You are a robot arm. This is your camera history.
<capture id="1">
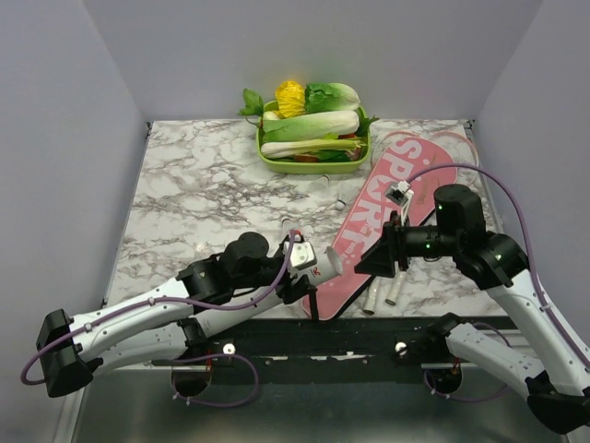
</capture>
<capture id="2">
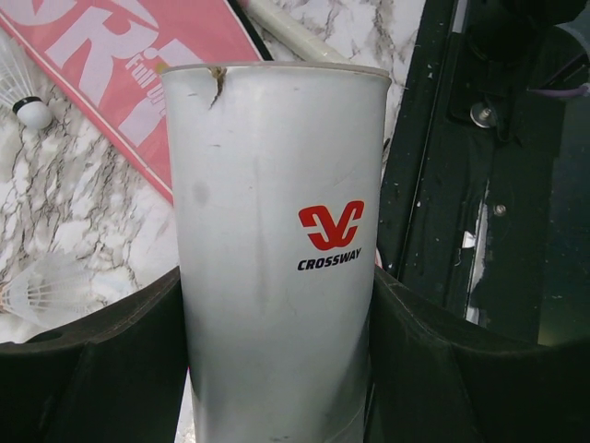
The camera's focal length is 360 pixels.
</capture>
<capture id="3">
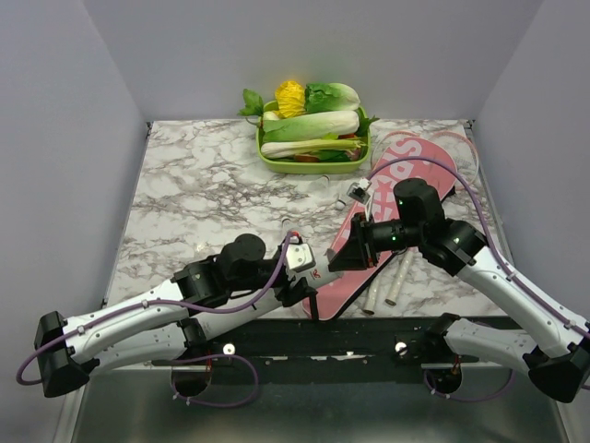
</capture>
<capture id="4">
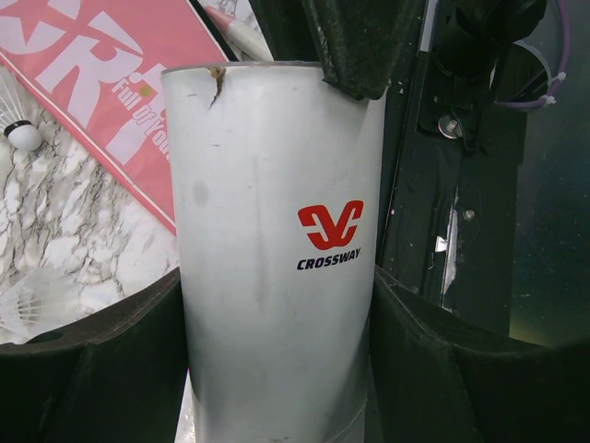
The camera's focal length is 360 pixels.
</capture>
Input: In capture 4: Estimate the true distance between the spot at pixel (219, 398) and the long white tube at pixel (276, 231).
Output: 55 millimeters
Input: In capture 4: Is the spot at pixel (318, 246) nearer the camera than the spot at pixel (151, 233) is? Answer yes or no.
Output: yes
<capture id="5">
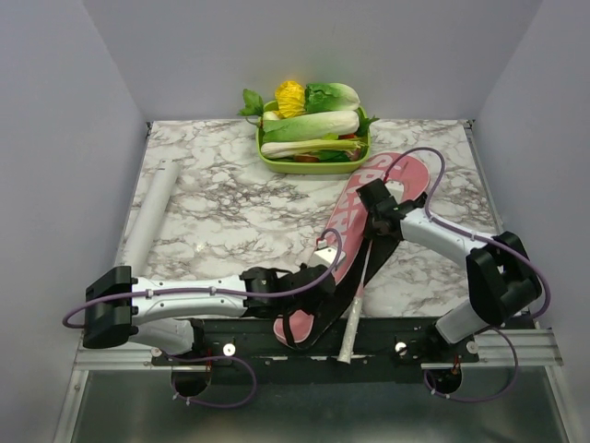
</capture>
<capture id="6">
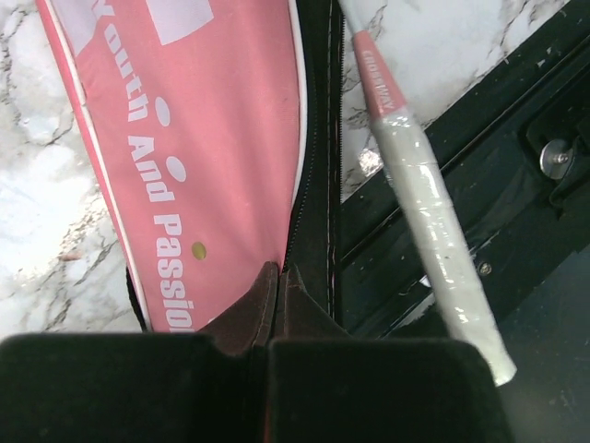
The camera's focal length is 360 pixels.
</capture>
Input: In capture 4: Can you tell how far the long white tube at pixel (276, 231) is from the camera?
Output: 87 millimeters
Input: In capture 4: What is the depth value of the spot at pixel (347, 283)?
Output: 99 millimeters
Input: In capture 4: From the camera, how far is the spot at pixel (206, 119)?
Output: 84 millimeters
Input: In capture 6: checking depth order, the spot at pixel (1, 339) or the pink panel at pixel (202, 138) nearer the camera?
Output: the pink panel at pixel (202, 138)
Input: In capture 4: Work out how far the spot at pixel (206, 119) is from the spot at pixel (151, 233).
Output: 289 millimeters
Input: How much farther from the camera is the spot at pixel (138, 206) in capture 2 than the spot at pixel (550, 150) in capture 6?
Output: 66 millimeters
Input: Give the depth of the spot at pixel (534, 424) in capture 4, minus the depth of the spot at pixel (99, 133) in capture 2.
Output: -306 millimeters
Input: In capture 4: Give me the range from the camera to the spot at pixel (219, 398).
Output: 104 millimeters
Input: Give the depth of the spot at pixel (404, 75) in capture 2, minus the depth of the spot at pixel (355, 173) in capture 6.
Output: 126 millimeters
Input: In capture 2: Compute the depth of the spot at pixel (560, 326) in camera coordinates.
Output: 308 millimeters
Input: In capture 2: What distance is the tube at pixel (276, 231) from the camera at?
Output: 87 millimeters
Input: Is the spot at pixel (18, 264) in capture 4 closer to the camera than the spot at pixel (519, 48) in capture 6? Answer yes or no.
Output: no
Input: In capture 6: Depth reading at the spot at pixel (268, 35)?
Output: 125 millimeters
